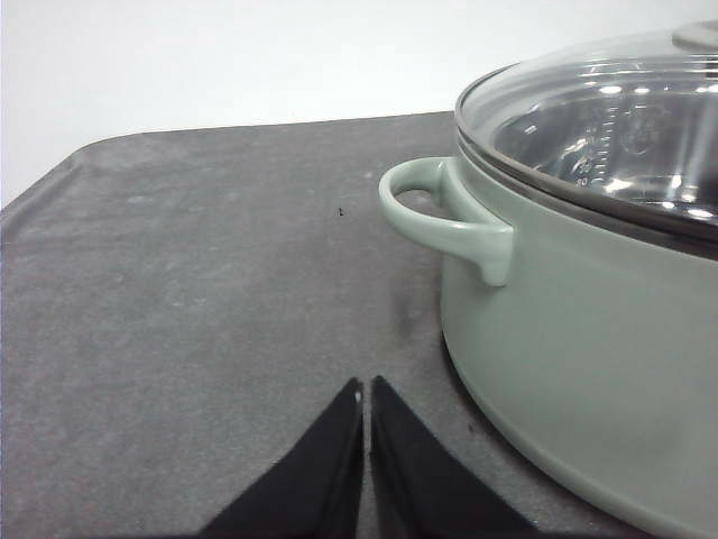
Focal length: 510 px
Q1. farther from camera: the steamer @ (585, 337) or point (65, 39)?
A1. Point (65, 39)

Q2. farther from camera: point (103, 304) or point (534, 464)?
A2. Point (103, 304)

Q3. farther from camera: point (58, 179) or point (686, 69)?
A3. Point (58, 179)

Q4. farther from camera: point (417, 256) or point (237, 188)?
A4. Point (237, 188)

